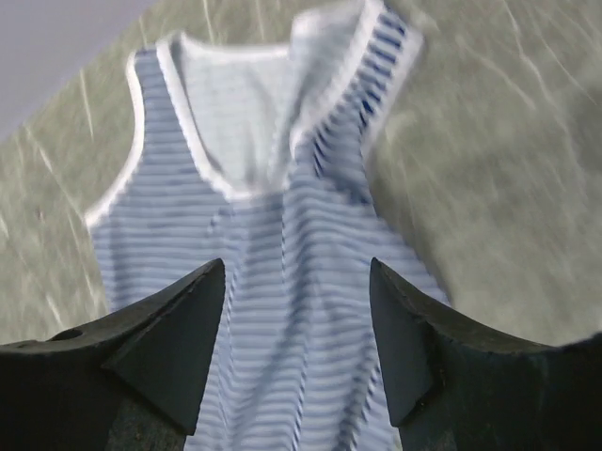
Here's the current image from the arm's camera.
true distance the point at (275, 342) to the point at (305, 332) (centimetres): 2.9
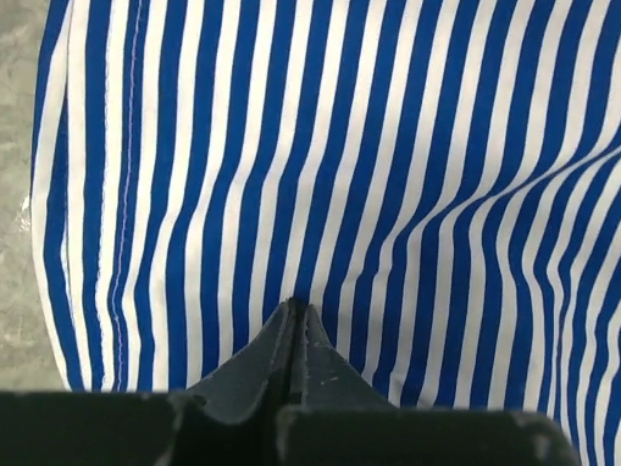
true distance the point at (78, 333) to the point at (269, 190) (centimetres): 7.6
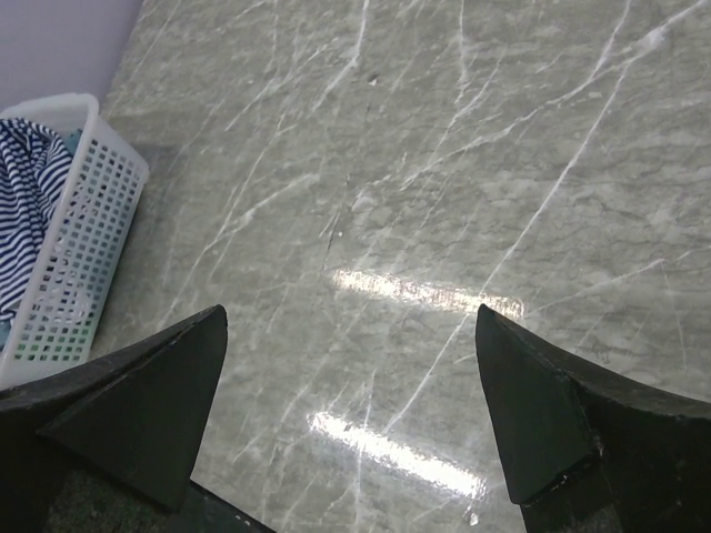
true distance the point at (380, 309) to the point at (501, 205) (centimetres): 12.6
